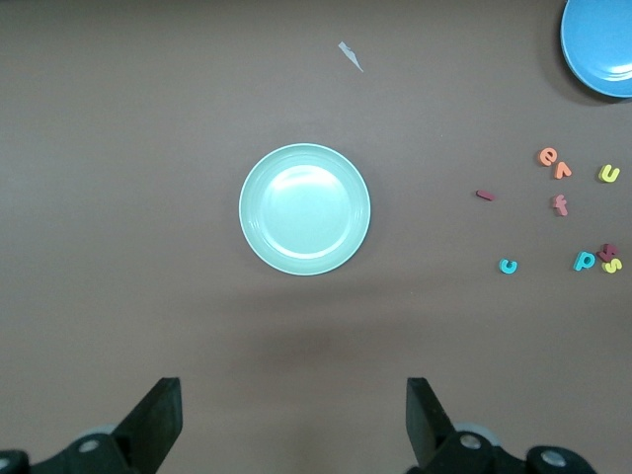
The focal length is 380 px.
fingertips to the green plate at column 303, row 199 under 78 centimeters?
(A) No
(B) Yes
B
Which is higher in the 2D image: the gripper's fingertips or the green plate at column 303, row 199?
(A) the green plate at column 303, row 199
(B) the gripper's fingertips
A
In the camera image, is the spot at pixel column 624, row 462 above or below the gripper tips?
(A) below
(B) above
A
